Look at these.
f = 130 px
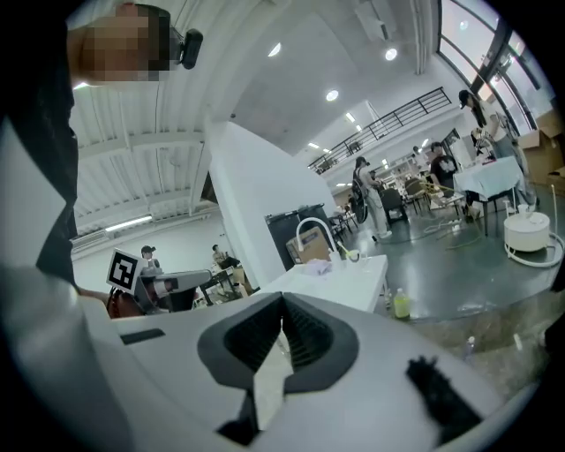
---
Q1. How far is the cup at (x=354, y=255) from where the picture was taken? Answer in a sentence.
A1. The photo places the cup at (x=354, y=255) at a depth of 2.1 feet.

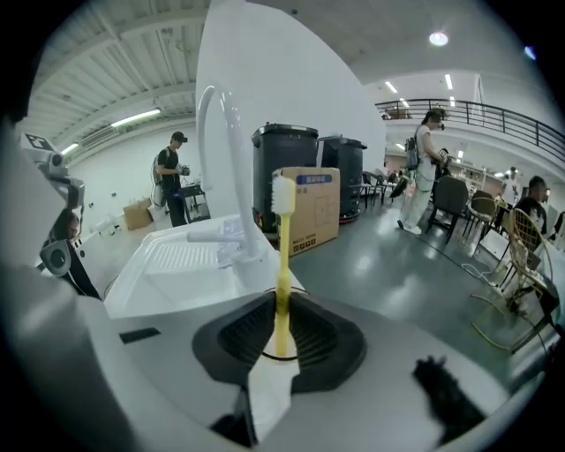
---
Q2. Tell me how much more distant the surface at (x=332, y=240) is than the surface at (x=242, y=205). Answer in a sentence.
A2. The additional distance from the camera to the surface at (x=332, y=240), beyond the surface at (x=242, y=205), is 3.8 feet.

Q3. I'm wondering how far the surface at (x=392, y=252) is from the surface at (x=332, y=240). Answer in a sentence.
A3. The real-world distance between the surface at (x=332, y=240) and the surface at (x=392, y=252) is approximately 2.1 feet.

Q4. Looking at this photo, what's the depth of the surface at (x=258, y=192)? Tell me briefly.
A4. The depth of the surface at (x=258, y=192) is 3.7 feet.

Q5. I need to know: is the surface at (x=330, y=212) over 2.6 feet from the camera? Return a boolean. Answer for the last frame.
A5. True

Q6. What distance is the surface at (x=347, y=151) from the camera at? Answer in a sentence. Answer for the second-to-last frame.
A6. In camera coordinates, the surface at (x=347, y=151) has a depth of 18.6 feet.

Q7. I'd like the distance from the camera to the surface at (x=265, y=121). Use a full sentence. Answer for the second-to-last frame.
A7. The camera's distance to the surface at (x=265, y=121) comes out to 16.5 feet.

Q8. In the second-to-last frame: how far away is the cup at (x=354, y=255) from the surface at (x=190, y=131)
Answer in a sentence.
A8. Going straight from the surface at (x=190, y=131) to the cup at (x=354, y=255) covers 7.8 feet.

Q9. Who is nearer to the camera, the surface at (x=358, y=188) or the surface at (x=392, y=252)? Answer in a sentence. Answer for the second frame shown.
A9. Comparing the surface at (x=358, y=188) with the surface at (x=392, y=252), the nearer to the camera is the surface at (x=392, y=252).

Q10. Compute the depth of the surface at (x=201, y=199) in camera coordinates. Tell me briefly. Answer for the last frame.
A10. The scene depth at the surface at (x=201, y=199) is 9.5 feet.

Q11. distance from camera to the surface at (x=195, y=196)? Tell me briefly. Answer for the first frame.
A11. The scene depth at the surface at (x=195, y=196) is 9.1 feet.

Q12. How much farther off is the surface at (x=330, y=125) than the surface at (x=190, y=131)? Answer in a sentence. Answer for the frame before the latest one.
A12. The front-to-back separation from the surface at (x=190, y=131) back to the surface at (x=330, y=125) is 14.0 feet.

